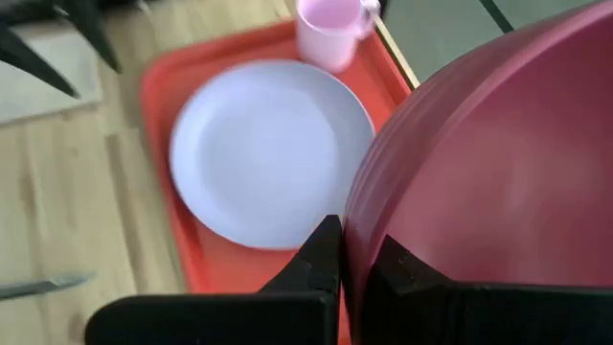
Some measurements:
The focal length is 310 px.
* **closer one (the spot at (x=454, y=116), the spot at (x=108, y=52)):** The spot at (x=454, y=116).
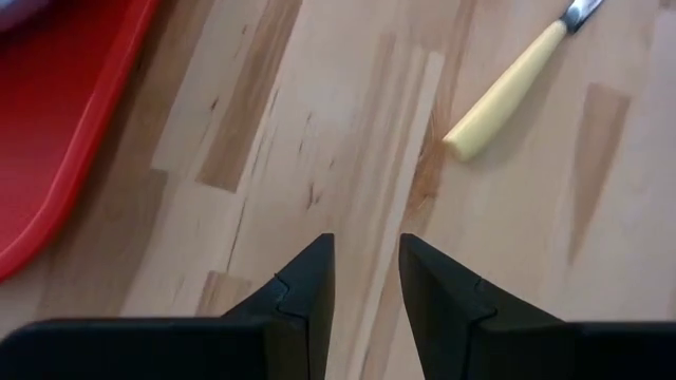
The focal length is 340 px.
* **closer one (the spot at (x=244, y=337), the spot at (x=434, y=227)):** The spot at (x=244, y=337).
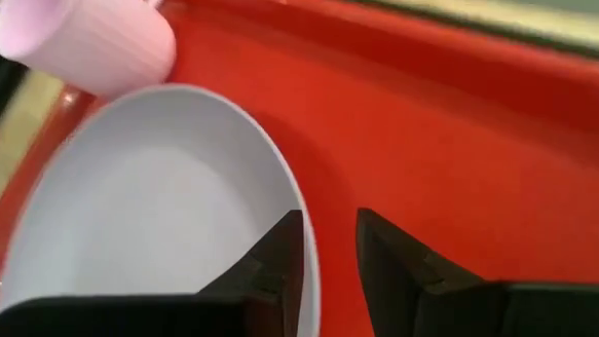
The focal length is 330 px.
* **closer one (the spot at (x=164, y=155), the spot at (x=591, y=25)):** The spot at (x=591, y=25).
